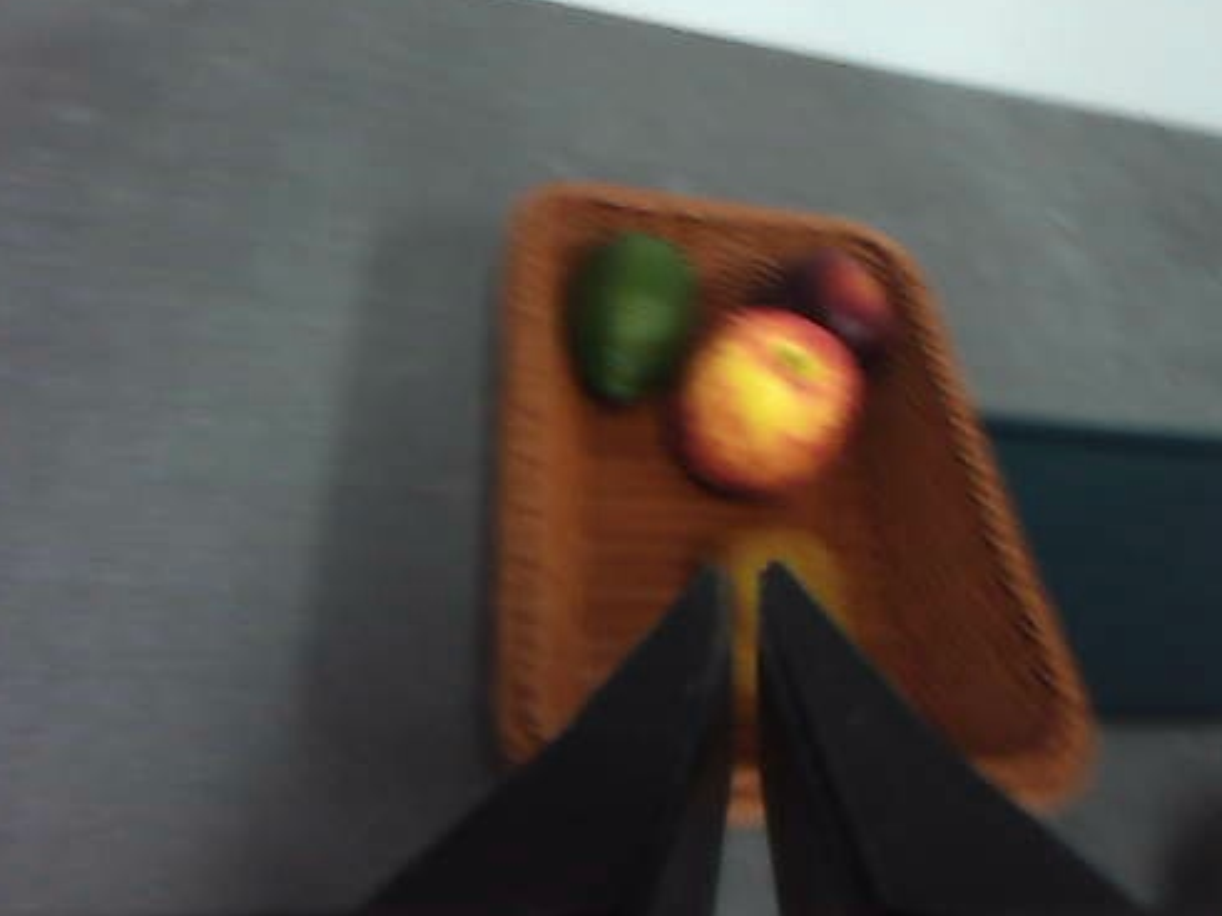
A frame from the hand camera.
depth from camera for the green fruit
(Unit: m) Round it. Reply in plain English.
The green fruit sits about 0.46 m away.
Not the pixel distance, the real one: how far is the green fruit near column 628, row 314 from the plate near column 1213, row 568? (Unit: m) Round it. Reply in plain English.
Roughly 0.31 m in a straight line.
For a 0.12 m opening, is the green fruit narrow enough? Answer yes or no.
Yes
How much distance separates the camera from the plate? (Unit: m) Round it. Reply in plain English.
The camera is 0.54 m from the plate.
